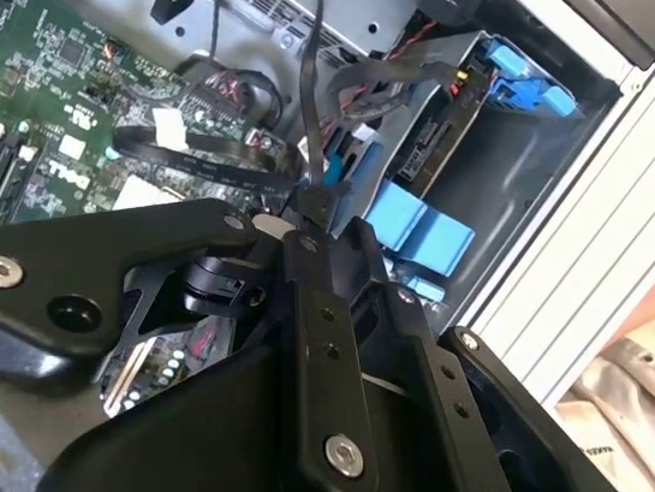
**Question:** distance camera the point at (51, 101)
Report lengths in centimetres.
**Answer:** 29.0 centimetres

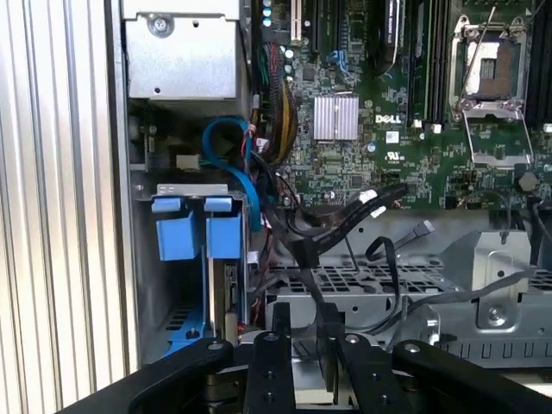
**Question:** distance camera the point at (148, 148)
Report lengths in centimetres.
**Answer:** 22.4 centimetres

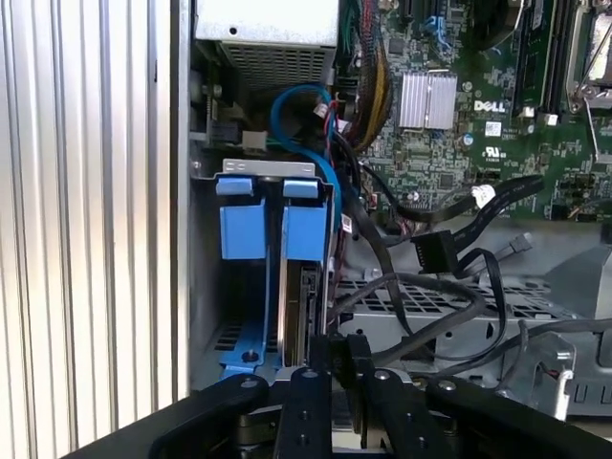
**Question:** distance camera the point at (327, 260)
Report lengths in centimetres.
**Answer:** 19.4 centimetres

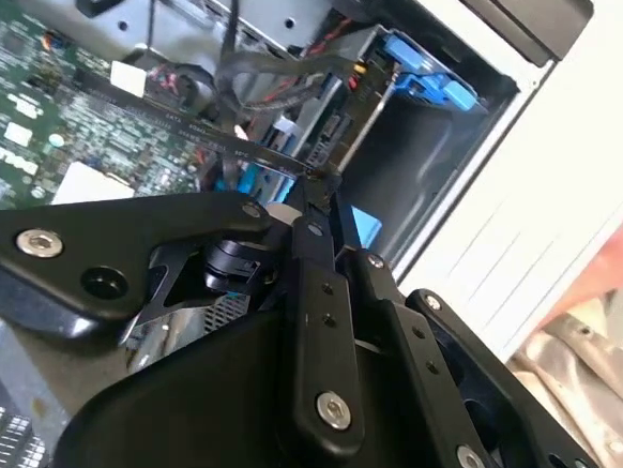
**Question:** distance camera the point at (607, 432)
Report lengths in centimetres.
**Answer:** 58.9 centimetres

